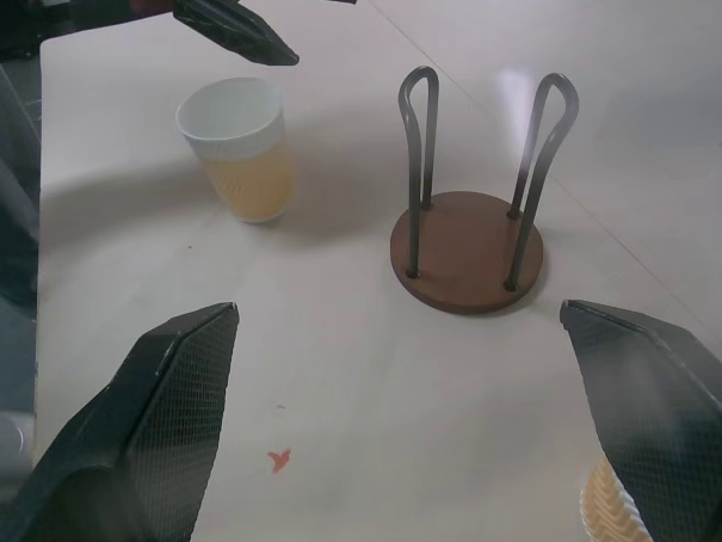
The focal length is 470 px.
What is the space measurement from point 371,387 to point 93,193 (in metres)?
0.30

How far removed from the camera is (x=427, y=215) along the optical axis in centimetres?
34.8

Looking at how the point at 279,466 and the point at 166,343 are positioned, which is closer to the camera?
the point at 166,343

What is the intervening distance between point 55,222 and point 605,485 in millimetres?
419

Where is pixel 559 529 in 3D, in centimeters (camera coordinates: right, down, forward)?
(9.6, 12.6, 22.8)

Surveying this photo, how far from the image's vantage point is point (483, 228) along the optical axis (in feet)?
1.10

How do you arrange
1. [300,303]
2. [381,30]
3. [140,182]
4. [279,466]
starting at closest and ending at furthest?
[279,466] → [300,303] → [140,182] → [381,30]

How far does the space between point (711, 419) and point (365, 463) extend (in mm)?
211

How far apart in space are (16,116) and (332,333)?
970 millimetres

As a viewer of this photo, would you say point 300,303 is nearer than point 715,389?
No

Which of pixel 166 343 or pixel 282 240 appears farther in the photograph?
pixel 282 240

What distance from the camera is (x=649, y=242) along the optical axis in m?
0.33

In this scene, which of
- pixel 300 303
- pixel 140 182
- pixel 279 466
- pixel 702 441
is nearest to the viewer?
pixel 702 441

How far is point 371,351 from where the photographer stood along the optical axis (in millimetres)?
292

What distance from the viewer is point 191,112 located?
32.6cm

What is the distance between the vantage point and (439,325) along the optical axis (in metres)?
0.30

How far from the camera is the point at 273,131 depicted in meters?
0.31

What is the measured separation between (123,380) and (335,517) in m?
0.20

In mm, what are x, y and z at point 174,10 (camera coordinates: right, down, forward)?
(-106, -149, 266)

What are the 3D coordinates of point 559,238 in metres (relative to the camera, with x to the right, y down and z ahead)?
(0.141, -0.023, 0.337)

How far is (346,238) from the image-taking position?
0.35 m

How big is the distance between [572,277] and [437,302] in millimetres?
95

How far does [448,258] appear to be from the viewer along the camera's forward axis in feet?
1.05
